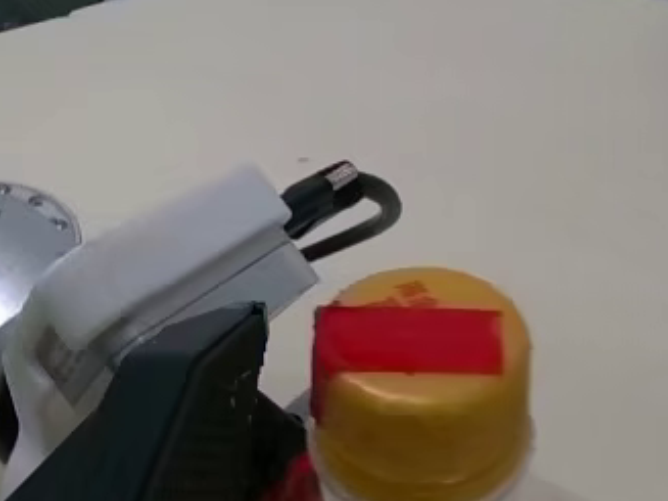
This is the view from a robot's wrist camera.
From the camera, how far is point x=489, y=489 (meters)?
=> about 0.097 m
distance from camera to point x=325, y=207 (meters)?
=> about 0.164 m
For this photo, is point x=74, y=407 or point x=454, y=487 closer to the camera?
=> point x=454, y=487
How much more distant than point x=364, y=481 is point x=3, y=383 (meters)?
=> about 0.089 m
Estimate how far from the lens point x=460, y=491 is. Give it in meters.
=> about 0.095 m
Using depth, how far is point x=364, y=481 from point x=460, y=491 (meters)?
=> about 0.012 m
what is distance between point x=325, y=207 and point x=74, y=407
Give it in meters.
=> about 0.061 m
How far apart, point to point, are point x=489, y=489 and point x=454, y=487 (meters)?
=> about 0.005 m
